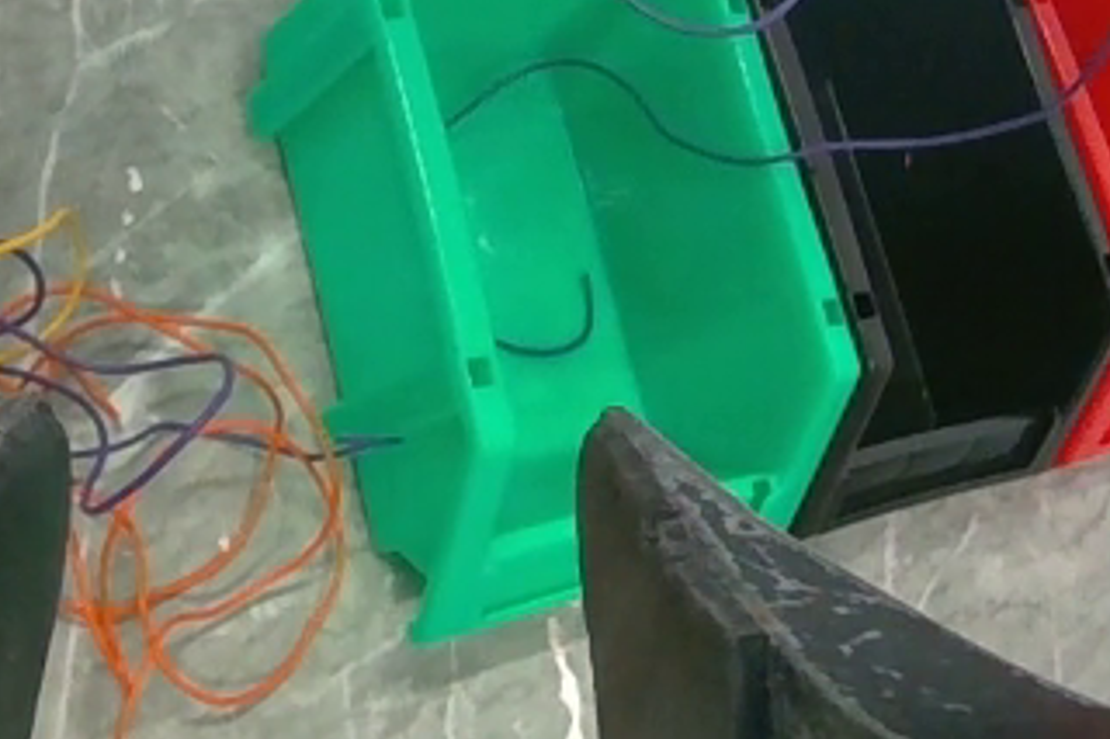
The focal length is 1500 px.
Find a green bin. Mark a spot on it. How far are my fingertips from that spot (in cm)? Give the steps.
Where the fingertips would meet: pixel (319, 425), depth ≈ 14.9 cm
Green bin: pixel (532, 223), depth ≈ 45.1 cm
Forward = object depth − fingertip depth = 45.1 − 14.9 = 30.2 cm
Right of the fingertips ≈ 5.1 cm
Down from the fingertips ≈ -2.5 cm
Total distance = √(forward² + right² + down²) = √(30.2² + 5.1² + (-2.5)²) = 30.7 cm
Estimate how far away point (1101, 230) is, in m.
0.455
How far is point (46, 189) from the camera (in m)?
0.386
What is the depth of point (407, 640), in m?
0.393
